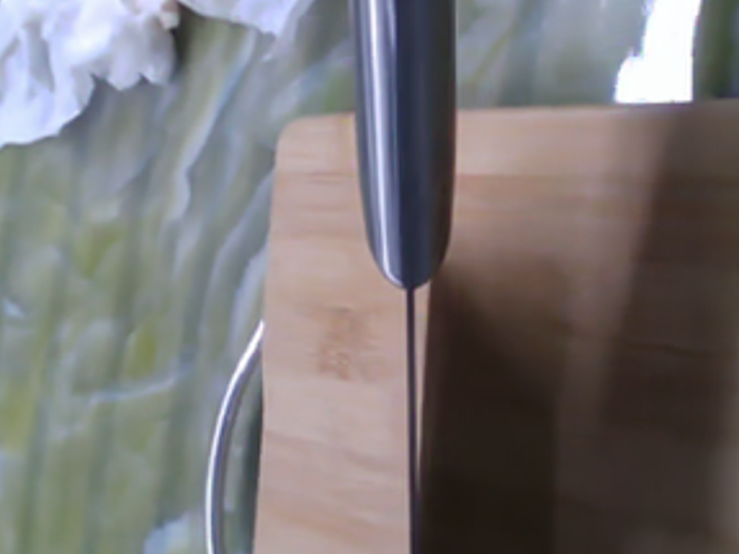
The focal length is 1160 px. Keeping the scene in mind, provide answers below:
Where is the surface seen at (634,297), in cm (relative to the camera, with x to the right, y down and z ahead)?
(6.4, 0.5, 27.6)

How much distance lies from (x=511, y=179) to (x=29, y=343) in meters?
0.26

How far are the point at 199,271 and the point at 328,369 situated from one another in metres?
0.09

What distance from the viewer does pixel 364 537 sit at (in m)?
0.33

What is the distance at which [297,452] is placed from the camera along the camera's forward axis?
35.2 centimetres

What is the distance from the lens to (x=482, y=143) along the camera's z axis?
31.0cm

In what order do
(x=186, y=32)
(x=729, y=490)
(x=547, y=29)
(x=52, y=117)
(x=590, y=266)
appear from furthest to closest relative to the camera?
(x=52, y=117), (x=186, y=32), (x=547, y=29), (x=590, y=266), (x=729, y=490)

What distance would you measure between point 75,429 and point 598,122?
262mm

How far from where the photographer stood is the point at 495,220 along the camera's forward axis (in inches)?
12.03

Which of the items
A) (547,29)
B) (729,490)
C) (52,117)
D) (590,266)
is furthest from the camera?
(52,117)

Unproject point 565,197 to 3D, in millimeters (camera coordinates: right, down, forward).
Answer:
(49, -20, 291)

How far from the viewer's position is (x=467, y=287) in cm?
31.1

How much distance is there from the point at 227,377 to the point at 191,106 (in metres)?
0.10

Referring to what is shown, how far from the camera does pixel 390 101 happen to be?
0.16 m

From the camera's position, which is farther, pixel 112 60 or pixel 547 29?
pixel 112 60

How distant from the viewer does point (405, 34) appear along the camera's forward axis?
15.6cm

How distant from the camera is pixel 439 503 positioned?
31.3cm

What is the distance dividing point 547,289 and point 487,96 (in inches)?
2.62

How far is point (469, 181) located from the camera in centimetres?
31.3

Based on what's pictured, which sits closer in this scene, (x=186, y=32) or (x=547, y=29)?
(x=547, y=29)

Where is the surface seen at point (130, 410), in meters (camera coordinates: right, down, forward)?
(-0.089, 0.050, 0.437)

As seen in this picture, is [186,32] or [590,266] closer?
[590,266]

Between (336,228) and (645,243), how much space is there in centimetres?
10.3
